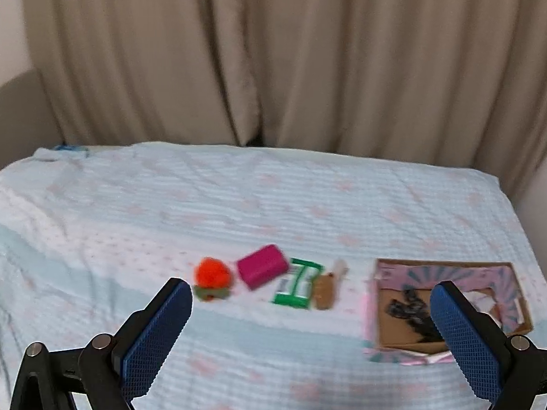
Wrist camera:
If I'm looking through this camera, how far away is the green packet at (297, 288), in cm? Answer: 56 cm
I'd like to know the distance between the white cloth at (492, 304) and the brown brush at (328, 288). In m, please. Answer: 0.37 m
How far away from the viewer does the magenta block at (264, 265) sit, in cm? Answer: 58 cm
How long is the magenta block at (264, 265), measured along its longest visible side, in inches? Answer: 4 in
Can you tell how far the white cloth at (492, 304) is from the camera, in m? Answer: 0.51 m
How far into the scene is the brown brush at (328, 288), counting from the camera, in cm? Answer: 55 cm
